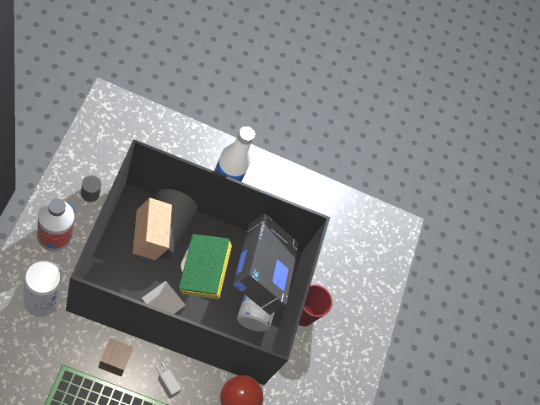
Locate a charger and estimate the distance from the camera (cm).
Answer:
(168,381), 156.9 cm

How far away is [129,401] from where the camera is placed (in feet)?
5.092

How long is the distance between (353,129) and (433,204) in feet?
1.188

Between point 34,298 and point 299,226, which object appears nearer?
point 34,298

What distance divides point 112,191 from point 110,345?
0.279 metres

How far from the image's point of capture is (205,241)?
1582 millimetres

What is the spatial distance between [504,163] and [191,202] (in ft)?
5.288

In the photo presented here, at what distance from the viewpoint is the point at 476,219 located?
2.840 m

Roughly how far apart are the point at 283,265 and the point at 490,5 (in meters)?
2.054

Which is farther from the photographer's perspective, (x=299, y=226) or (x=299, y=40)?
(x=299, y=40)

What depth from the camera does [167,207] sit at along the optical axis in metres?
1.611

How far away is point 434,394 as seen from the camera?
252.9cm

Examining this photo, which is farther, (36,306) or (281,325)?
(281,325)

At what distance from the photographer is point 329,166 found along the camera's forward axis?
278.6 centimetres

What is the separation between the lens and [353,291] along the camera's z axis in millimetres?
1783

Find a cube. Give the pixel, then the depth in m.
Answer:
(116, 357), 1.551 m

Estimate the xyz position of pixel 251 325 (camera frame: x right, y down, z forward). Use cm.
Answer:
(-3.7, 23.6, 166.1)

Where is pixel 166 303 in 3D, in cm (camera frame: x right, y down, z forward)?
(-19.5, 19.1, 163.3)

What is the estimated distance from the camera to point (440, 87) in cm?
305.1
